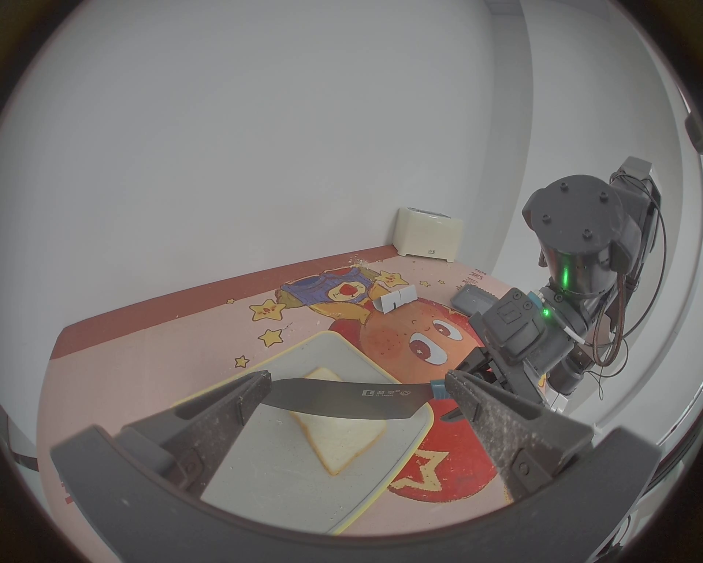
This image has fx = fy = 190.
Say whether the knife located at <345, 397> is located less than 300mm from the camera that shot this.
Yes.
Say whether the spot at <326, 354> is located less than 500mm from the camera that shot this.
Yes.
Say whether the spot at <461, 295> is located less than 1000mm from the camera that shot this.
Yes.
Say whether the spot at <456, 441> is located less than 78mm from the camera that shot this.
No.
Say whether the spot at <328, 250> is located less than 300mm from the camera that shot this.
No.
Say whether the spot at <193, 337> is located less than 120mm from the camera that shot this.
No.
